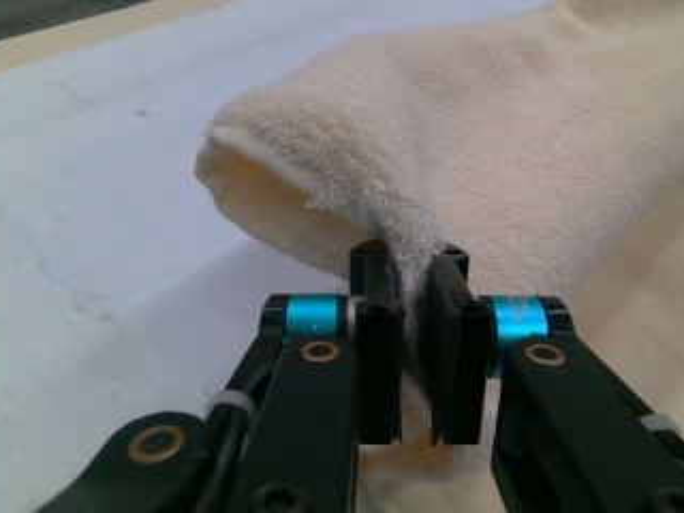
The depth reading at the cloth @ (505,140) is 17 cm.
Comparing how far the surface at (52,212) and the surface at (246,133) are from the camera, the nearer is the surface at (246,133).
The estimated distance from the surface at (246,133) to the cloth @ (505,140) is 10 cm.
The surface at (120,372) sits 18 cm from the camera.
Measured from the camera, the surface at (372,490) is 16 cm away.
